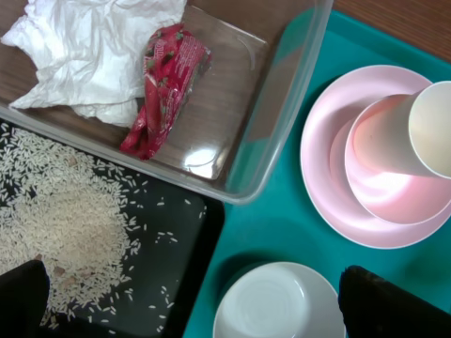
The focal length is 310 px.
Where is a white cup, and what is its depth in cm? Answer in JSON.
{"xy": [427, 137], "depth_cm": 26.3}
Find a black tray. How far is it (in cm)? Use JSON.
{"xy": [170, 264], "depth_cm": 30.0}
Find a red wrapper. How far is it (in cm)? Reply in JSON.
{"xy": [177, 54], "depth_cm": 26.1}
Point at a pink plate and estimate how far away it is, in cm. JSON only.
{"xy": [373, 83], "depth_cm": 32.3}
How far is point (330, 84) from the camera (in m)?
0.308
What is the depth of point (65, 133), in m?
0.221
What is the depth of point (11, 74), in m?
0.286
